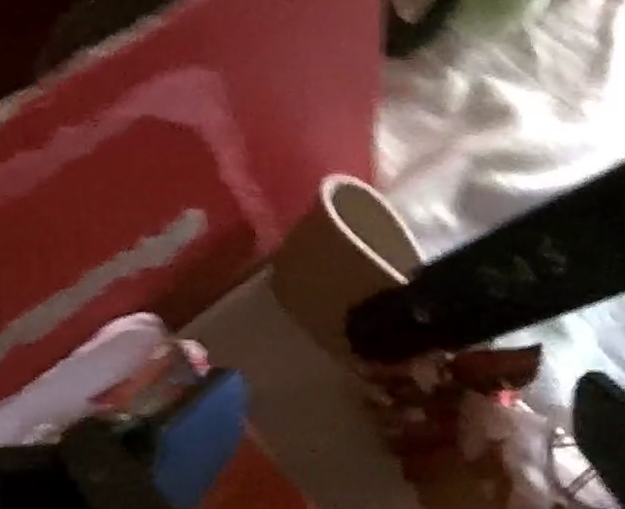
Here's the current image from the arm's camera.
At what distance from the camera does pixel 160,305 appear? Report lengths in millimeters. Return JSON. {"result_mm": 219}
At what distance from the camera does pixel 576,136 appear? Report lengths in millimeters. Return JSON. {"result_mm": 268}
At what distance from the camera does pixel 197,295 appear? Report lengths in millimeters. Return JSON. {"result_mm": 230}
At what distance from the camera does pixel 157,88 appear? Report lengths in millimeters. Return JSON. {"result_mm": 152}
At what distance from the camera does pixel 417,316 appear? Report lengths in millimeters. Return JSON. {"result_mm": 157}
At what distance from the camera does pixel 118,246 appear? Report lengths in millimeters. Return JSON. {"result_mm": 184}
